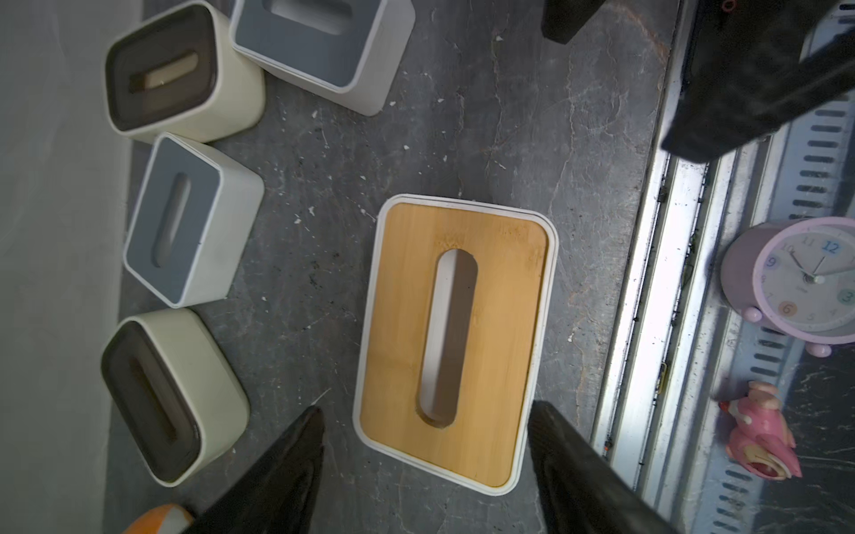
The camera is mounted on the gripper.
[INFO] the grey lid seen at 277,30 up/down from approach axis (gripper frame): Up by 0.145 m
[INFO] the grey lid seen at 277,30 left or right of hand: Left
[INFO] end effector to the grey lid seen at 277,30 axial: 0.329 m
